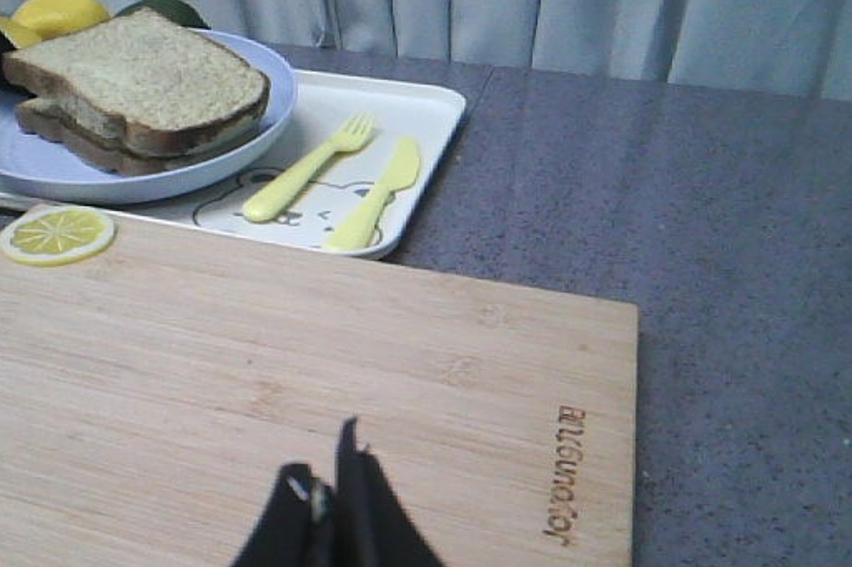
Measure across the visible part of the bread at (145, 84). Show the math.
Actual size ~ 16.3 cm
Edge pixels: (10, 52), (263, 112)
Size in the image = sqrt((263 - 10)**2 + (112 - 52)**2) = 260 px
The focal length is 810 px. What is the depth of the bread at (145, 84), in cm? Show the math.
Distance from the camera = focal length * actual size / size in the image = 810 * 16.3 / 260 = 50.8 cm
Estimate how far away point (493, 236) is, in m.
0.47
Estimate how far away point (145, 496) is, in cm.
28.8
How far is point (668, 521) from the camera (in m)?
0.30
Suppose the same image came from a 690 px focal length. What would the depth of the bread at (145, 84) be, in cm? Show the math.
Distance from the camera = focal length * actual size / size in the image = 690 * 16.3 / 260 = 43.3 cm
